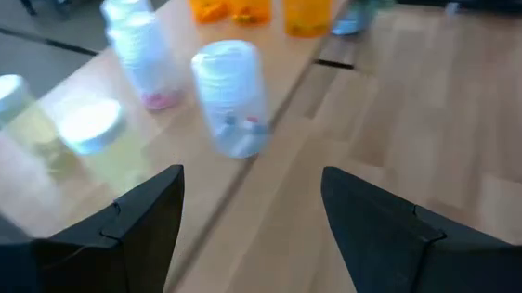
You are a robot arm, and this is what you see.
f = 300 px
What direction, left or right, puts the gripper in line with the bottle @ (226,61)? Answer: left
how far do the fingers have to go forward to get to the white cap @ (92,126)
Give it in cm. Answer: 2.3 cm
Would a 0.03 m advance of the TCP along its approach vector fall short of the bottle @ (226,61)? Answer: yes
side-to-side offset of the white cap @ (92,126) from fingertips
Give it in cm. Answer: left by 6.9 cm
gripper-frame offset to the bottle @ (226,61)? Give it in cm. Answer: left by 1.3 cm; up by 3.6 cm; forward by 5.2 cm
